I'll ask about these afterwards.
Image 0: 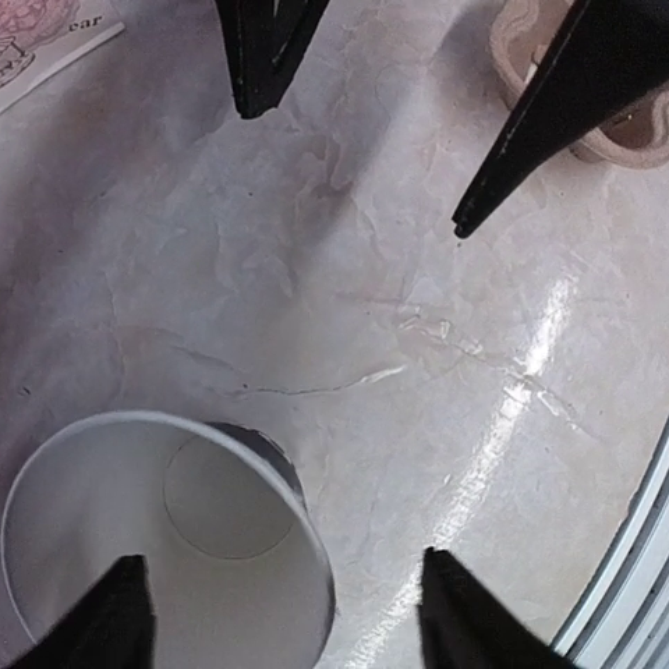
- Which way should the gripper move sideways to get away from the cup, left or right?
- right
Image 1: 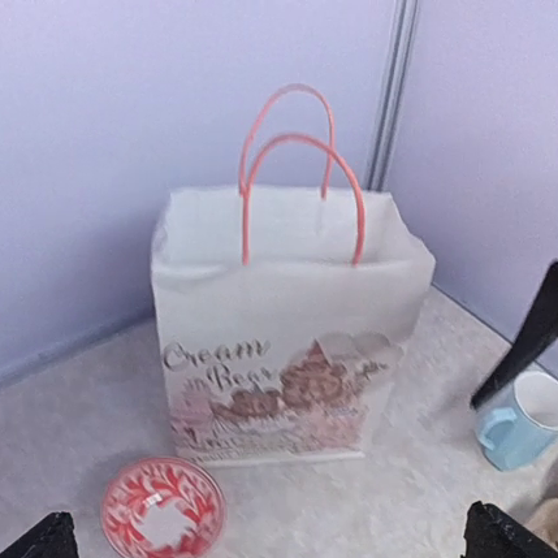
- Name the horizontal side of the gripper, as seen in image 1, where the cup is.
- right
